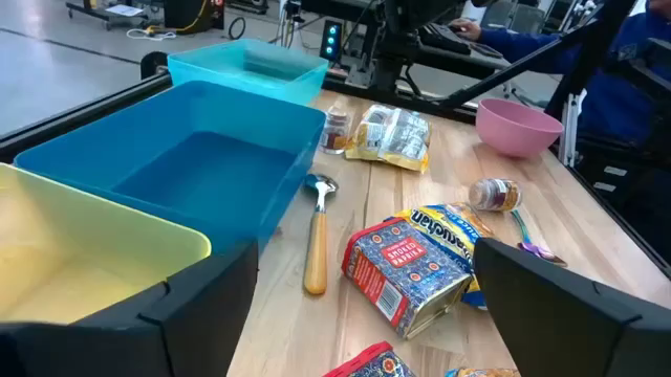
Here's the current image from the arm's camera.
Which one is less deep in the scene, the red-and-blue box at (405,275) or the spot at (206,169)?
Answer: the red-and-blue box at (405,275)
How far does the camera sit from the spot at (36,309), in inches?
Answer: 8.8 inches
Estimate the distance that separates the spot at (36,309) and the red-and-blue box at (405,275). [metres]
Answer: 0.253 metres
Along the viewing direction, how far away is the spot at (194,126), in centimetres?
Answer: 46.0 centimetres
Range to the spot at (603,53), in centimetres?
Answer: 62.6 centimetres
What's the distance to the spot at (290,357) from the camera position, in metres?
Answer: 0.230 metres
